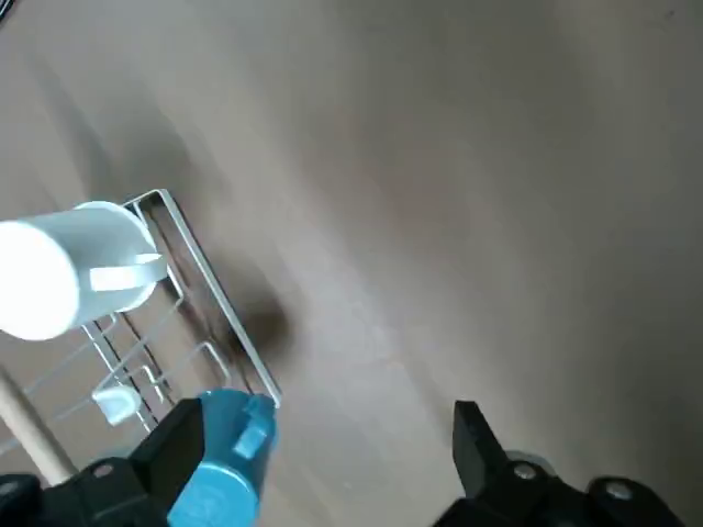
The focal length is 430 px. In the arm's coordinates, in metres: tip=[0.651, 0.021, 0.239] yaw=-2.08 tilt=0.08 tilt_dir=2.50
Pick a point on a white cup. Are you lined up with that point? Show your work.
White cup: at (71, 268)
Spot straight below the gripper: (351, 272)
Gap right in the image ≈ -0.140 m
Gap up in the image ≈ 0.037 m
Image right, in the arm's axes = (cos(yaw), sin(yaw)) = (cos(-2.08), sin(-2.08)) = (-0.487, -0.873)
Image up, in the arm's axes = (-sin(yaw), cos(yaw)) = (0.873, -0.487)
Move = gap right × image right + gap up × image up = -0.140 × (-0.487, -0.873) + 0.037 × (0.873, -0.487) = (0.100, 0.104) m
Goal = tip + move = (0.651, 0.021) + (0.100, 0.104) = (0.751, 0.125) m
Distance to move = √(0.100² + 0.104²) = 0.144 m
Lined up (within 0.02 m)? 0.144 ≥ 0.02, so no
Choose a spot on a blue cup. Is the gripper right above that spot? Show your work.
Blue cup: at (224, 460)
Spot straight below the gripper: (351, 272)
Gap right in the image ≈ -0.070 m
Gap up in the image ≈ -0.078 m
Image right, in the arm's axes = (cos(yaw), sin(yaw)) = (cos(-2.08), sin(-2.08)) = (-0.487, -0.873)
Image up, in the arm's axes = (-sin(yaw), cos(yaw)) = (0.873, -0.487)
Move = gap right × image right + gap up × image up = -0.070 × (-0.487, -0.873) + (-0.078) × (0.873, -0.487) = (-0.034, 0.099) m
Goal = tip + move = (0.651, 0.021) + (-0.034, 0.099) = (0.617, 0.120) m
Distance to move = √((-0.034)² + 0.099²) = 0.105 m
Lined up (within 0.02 m)? 0.105 ≥ 0.02, so no
